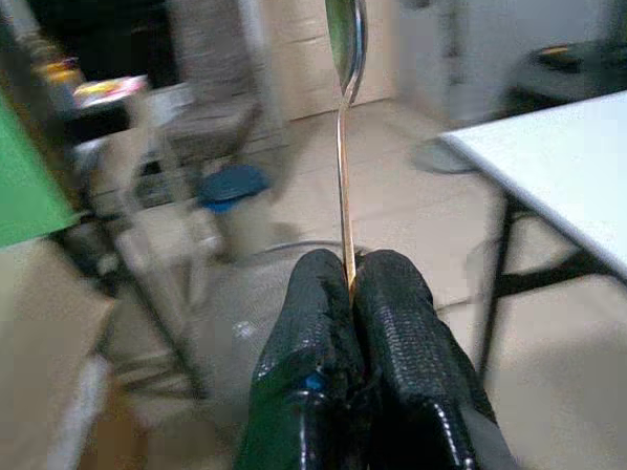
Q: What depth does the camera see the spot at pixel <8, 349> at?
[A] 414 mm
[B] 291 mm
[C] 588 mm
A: [A] 414 mm
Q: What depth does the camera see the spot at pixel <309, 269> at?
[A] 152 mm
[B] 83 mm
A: [B] 83 mm
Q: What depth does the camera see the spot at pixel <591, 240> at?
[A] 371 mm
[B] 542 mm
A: [A] 371 mm
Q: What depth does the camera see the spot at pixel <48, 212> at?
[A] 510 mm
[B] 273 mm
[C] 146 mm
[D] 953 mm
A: [A] 510 mm
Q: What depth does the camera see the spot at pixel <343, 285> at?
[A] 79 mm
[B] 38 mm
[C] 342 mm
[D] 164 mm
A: [A] 79 mm
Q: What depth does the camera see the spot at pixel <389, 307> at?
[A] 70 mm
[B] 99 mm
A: [A] 70 mm
